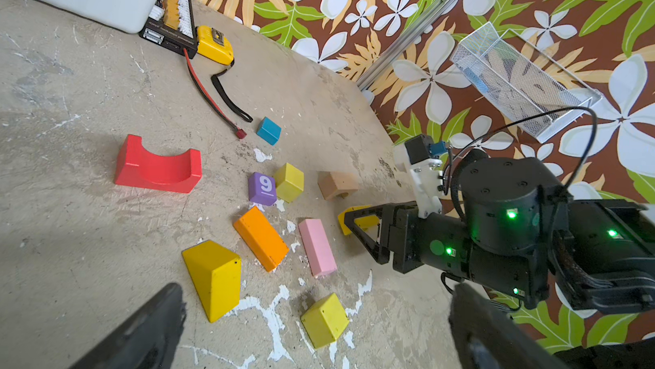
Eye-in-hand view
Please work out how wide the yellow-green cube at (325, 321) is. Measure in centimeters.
4.1 centimeters
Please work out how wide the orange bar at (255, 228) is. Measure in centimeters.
3.0 centimeters
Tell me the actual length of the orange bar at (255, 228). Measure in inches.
2.3 inches
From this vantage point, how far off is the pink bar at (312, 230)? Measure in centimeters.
33.0 centimeters
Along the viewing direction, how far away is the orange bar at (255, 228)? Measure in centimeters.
27.5 centimeters
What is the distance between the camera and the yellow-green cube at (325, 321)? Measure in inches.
9.9 inches
